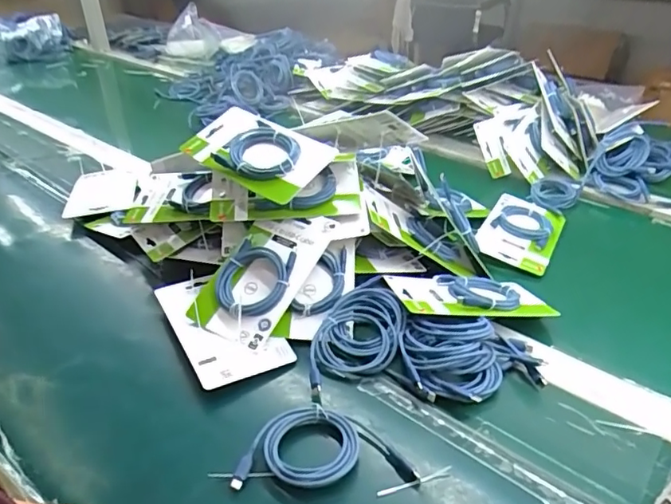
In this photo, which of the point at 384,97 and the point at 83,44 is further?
the point at 83,44

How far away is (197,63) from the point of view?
5.430 ft

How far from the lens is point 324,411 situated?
508 mm

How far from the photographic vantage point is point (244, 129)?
0.705m

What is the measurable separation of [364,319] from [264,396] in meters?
0.141

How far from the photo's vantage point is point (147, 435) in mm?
520

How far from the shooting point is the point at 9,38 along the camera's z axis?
5.549 feet

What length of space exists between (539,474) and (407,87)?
2.657ft

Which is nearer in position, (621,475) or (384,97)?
(621,475)

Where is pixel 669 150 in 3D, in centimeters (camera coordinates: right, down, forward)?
(61.4, -18.7, 101.0)

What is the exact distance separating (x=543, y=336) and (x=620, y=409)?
0.411 feet

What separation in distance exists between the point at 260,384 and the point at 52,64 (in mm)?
1563

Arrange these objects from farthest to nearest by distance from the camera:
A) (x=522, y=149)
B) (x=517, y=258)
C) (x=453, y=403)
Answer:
(x=522, y=149)
(x=517, y=258)
(x=453, y=403)

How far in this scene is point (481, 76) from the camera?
3.474 feet

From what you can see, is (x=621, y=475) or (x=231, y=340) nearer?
(x=621, y=475)

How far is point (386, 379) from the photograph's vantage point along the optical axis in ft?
1.817

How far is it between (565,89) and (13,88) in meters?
1.647

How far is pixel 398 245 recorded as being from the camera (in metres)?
0.702

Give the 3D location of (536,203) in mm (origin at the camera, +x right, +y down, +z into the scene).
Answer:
(316, -76, 863)

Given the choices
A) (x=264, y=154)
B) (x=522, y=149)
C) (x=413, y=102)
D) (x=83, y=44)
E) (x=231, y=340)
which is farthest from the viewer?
(x=83, y=44)

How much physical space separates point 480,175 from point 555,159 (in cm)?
13.0

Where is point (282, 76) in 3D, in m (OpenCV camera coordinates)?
(-0.137, -0.451, 1.417)

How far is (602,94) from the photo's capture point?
1248 mm
